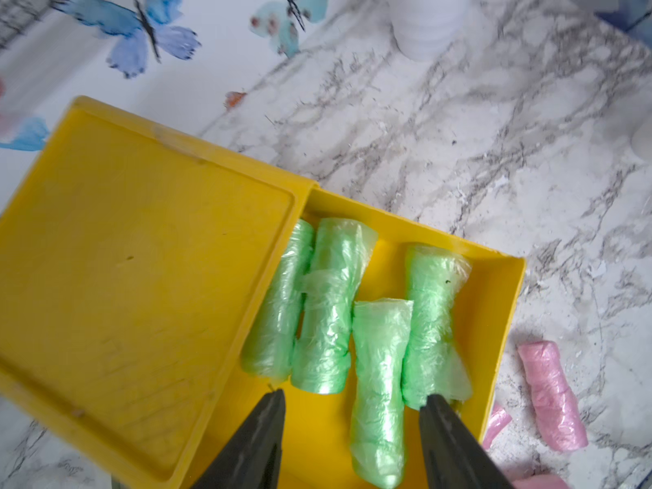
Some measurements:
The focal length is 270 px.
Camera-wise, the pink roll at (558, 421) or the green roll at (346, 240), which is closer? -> the green roll
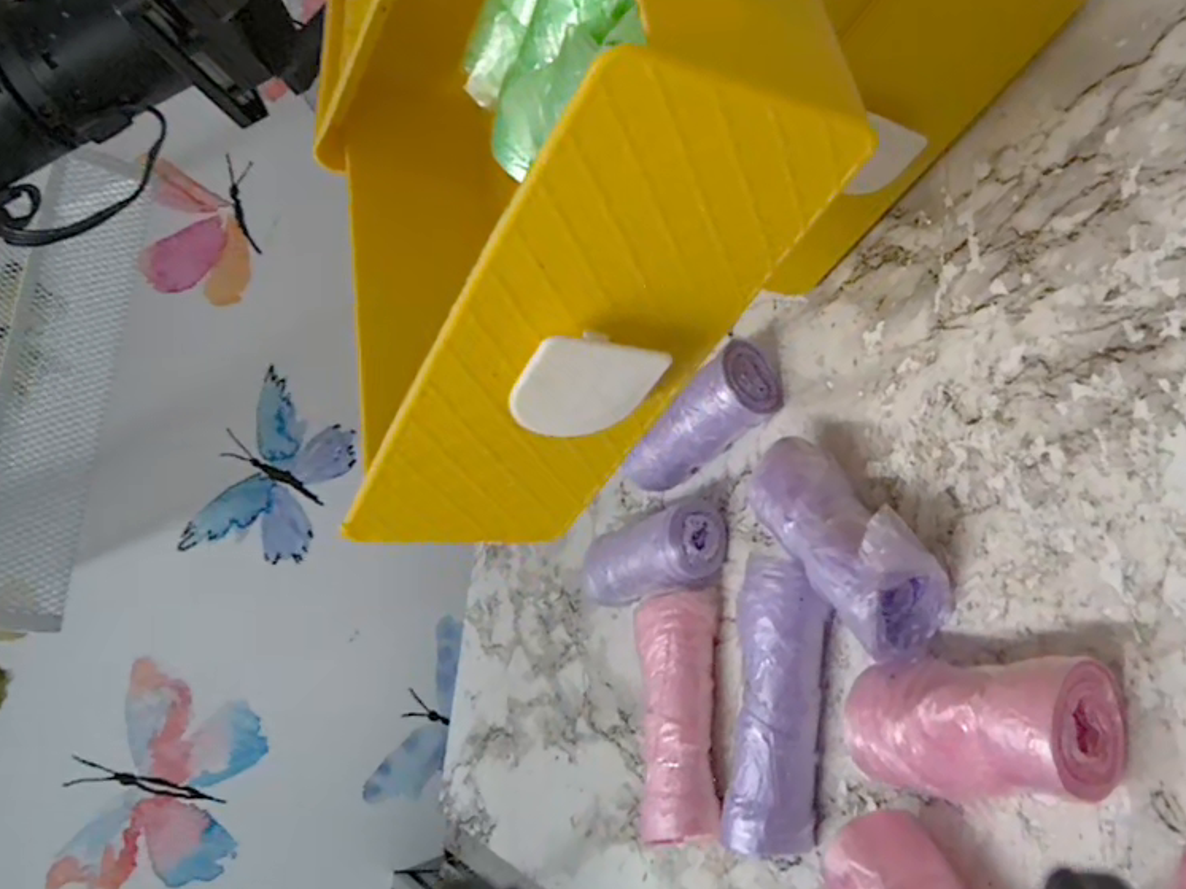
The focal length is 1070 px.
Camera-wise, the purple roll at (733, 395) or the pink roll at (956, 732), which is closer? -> the pink roll
